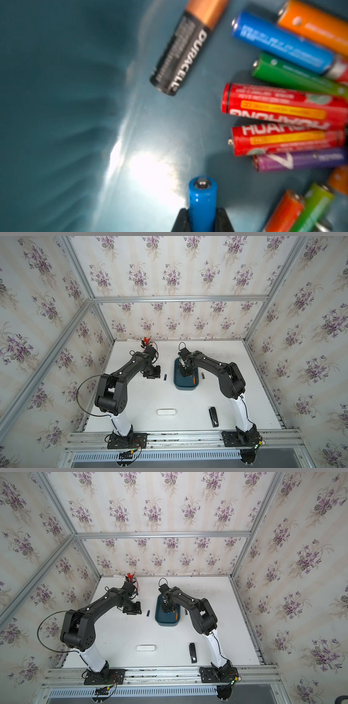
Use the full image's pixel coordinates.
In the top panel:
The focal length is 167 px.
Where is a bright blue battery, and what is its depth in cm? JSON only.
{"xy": [202, 192], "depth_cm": 7.8}
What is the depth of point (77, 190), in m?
0.09
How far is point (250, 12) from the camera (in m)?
0.07
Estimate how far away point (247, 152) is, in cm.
7.9
